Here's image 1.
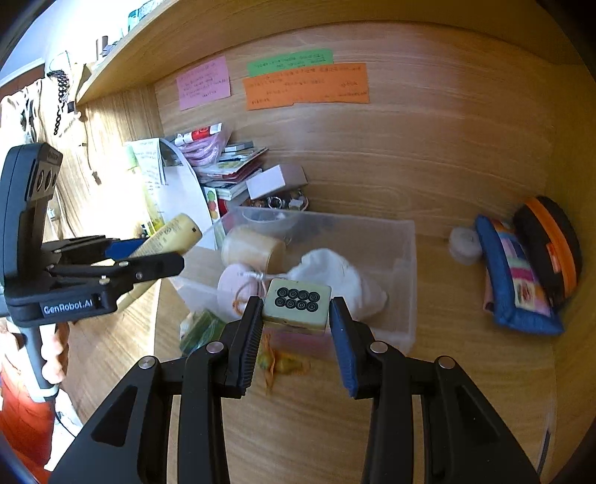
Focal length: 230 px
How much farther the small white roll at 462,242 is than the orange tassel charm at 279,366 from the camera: 85 mm.
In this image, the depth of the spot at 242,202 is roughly 373 mm.
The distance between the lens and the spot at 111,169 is 343 mm.
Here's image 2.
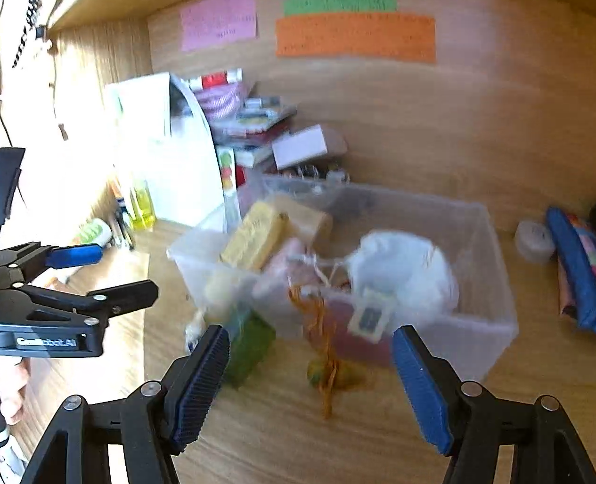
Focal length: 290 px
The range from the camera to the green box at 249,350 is 188 mm.
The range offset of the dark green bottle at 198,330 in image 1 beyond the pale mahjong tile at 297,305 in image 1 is 87 mm.
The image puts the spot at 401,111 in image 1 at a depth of 255 mm.
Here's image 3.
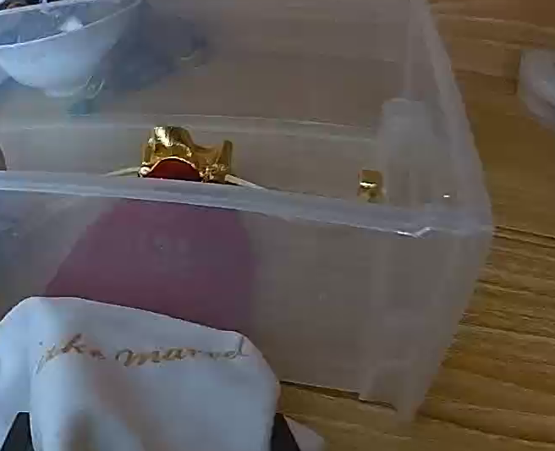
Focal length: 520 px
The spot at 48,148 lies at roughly 265 mm from the camera.
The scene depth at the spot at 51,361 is 93 mm.
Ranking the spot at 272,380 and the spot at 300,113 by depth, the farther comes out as the spot at 300,113.
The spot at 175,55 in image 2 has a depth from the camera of 391 mm.
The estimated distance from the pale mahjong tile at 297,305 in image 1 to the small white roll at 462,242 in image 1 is 302 mm.
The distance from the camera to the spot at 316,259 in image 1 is 223 mm.
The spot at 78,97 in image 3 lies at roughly 282 mm from the camera.
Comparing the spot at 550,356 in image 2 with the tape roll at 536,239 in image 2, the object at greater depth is the tape roll at 536,239 in image 2.
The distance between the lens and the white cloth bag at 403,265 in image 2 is 202 mm.
